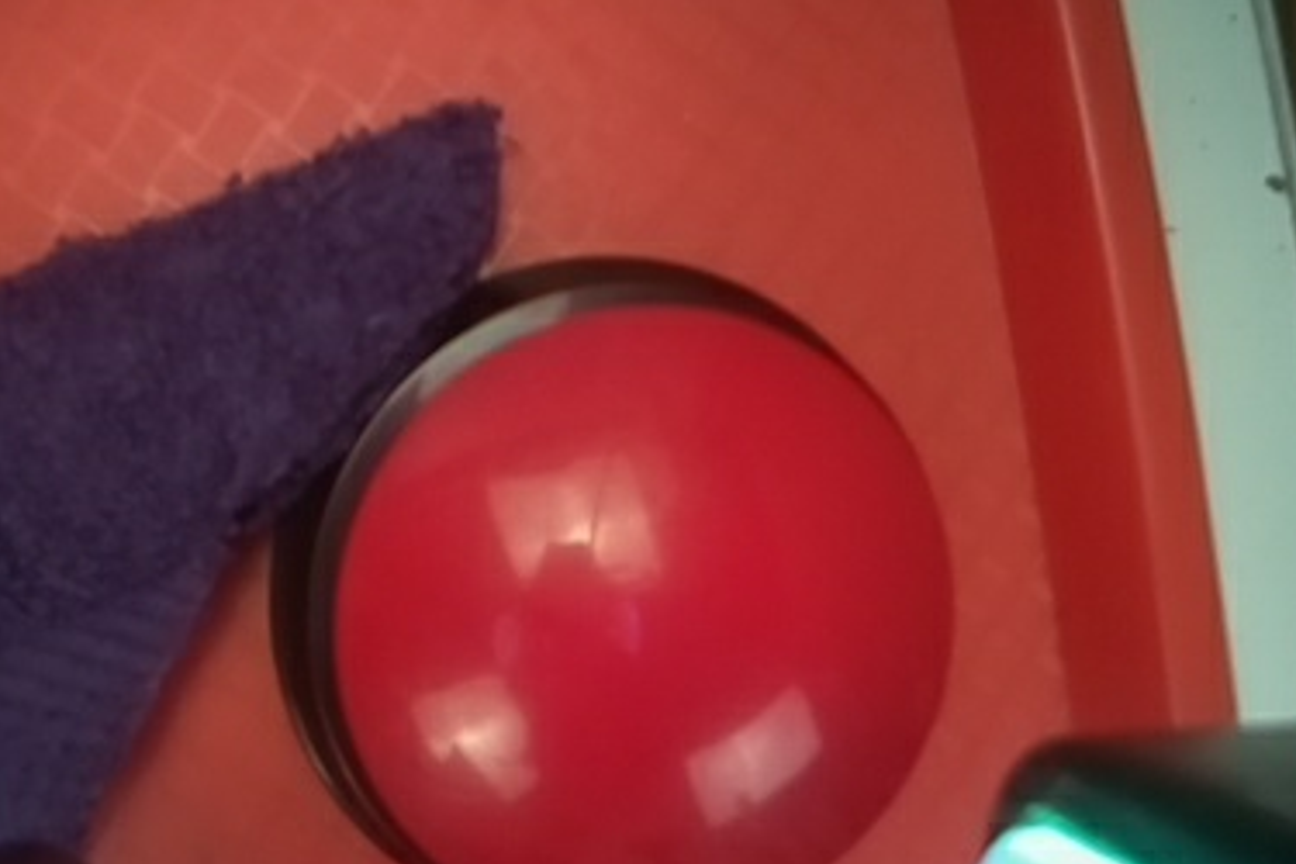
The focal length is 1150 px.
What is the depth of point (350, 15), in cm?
15.2
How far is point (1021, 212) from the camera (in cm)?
16.1
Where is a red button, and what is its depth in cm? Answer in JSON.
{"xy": [648, 648], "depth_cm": 12.5}
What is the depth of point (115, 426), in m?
0.133
